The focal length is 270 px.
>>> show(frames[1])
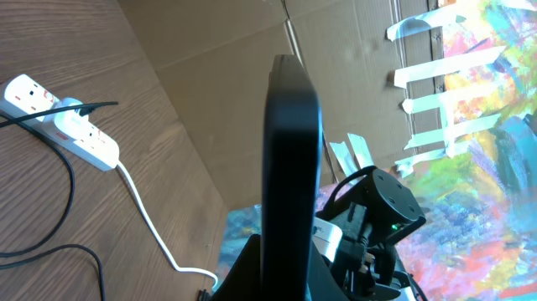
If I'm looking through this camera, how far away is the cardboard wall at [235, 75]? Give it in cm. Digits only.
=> 86.4
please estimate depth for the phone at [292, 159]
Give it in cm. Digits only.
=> 5.0
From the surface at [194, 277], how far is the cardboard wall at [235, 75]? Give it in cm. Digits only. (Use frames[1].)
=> 59.8
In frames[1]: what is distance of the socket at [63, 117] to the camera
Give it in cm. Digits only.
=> 41.2
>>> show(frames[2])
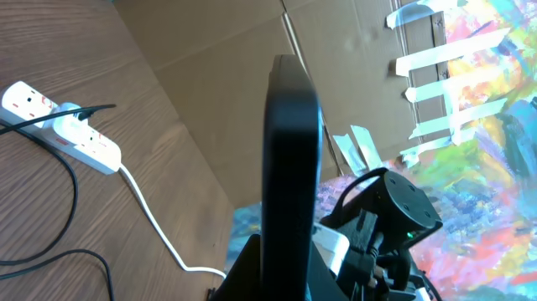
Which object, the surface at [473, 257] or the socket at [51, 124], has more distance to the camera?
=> surface at [473, 257]
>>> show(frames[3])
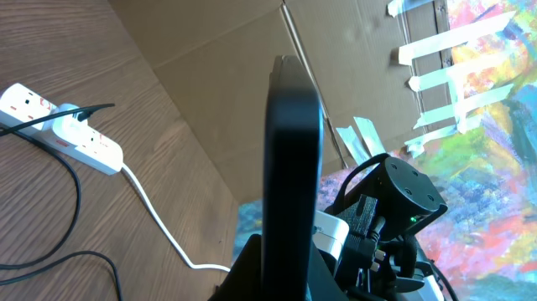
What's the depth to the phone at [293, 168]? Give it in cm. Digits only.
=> 4.9
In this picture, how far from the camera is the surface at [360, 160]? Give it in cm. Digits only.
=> 101.1
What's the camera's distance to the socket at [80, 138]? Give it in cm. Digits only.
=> 42.4
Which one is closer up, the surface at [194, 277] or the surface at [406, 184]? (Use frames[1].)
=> surface at [194, 277]
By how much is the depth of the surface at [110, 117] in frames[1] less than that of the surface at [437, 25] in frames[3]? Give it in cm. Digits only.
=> 19.9
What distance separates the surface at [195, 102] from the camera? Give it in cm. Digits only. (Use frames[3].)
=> 89.6
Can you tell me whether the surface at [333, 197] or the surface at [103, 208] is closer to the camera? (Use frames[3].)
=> surface at [103, 208]
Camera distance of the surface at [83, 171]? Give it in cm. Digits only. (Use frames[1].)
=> 48.1
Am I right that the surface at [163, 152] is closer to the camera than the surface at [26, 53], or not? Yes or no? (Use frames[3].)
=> no
